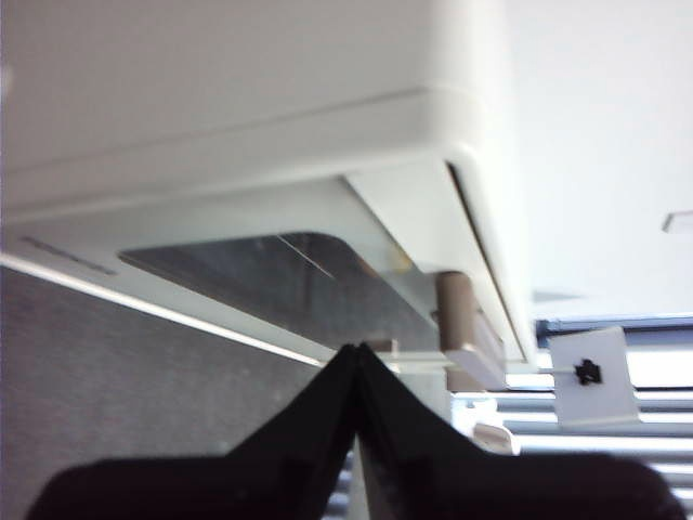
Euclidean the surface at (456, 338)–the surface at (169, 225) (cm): 9.1
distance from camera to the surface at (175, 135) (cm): 11.2
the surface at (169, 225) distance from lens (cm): 13.3
